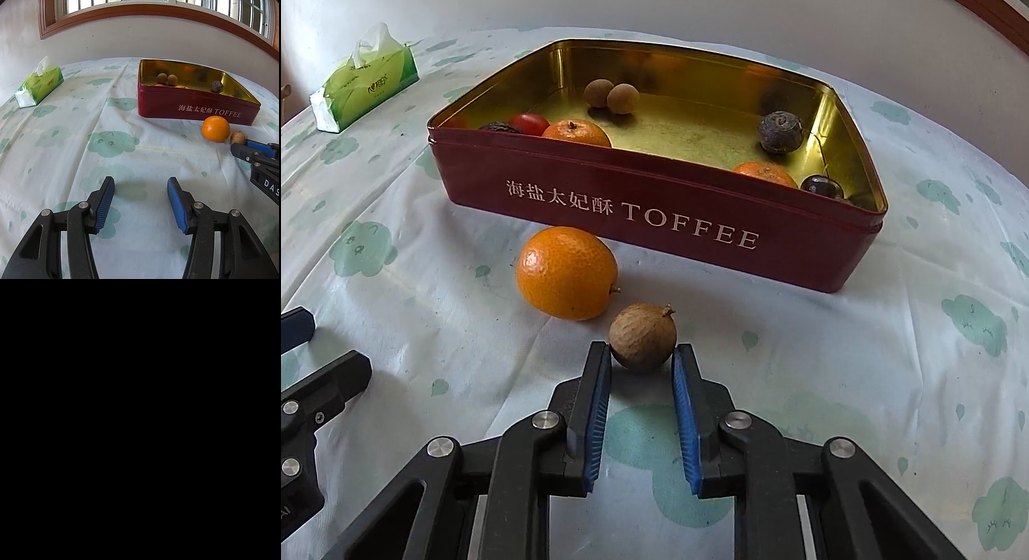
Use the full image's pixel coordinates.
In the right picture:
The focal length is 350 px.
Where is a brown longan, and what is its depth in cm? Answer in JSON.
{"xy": [642, 336], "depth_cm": 11.4}
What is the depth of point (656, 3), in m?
0.491
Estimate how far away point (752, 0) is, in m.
0.430
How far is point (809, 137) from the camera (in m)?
0.252
